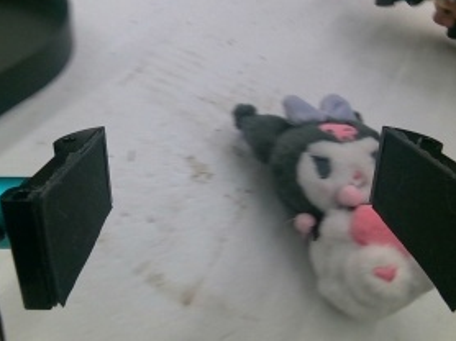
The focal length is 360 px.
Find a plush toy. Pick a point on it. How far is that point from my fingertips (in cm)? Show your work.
Where the fingertips would meet: pixel (240, 167), depth ≈ 11.4 cm
Plush toy: pixel (317, 146), depth ≈ 17.7 cm
Ahead = object depth - fingertip depth = 17.7 - 11.4 = 6.3 cm
Right of the fingertips ≈ 4.4 cm
Down from the fingertips ≈ -0.6 cm
Distance = √(ahead² + right² + down²) = √(6.3² + 4.4² + (-0.6)²) = 7.7 cm
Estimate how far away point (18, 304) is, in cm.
15.4
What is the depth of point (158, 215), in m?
0.195
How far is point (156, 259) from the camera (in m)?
0.178
